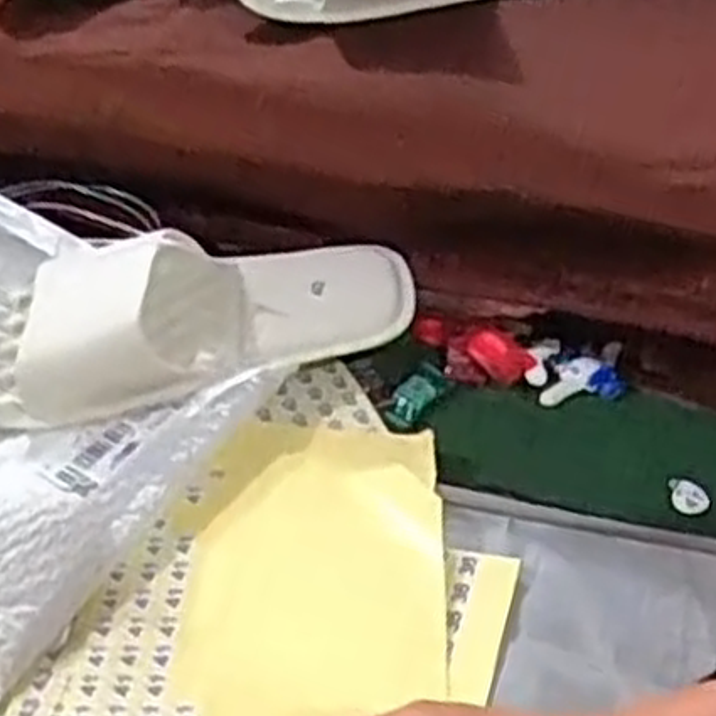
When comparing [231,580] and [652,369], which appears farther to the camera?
[652,369]

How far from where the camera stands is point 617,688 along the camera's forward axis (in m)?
0.49

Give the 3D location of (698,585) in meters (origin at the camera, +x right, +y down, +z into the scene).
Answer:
(0.150, 0.099, 0.519)

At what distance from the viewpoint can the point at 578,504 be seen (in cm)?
54.8

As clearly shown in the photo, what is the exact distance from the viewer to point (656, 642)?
50.0cm

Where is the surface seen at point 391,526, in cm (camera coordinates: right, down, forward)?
(1.6, 7.6, 54.5)

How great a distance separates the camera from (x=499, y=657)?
0.50 m

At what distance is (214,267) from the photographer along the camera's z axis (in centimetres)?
64.3

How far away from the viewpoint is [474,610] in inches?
20.31

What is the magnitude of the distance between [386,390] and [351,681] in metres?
0.16

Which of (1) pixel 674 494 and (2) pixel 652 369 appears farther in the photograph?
(2) pixel 652 369

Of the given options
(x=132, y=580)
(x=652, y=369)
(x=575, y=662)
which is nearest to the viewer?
(x=575, y=662)

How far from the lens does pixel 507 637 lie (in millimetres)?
510

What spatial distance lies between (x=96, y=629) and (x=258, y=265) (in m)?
0.21

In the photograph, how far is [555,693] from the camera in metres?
0.49

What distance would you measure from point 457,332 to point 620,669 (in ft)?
0.68

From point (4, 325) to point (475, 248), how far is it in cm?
25.3

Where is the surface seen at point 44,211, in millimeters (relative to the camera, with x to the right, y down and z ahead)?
(-190, -90, 717)

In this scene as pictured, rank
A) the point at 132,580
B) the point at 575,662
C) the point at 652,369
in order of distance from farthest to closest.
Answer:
1. the point at 652,369
2. the point at 132,580
3. the point at 575,662

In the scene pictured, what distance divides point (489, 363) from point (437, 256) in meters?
0.06

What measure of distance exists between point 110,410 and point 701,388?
1.007 ft

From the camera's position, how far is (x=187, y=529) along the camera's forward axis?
56.1 centimetres

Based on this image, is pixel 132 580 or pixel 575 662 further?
pixel 132 580
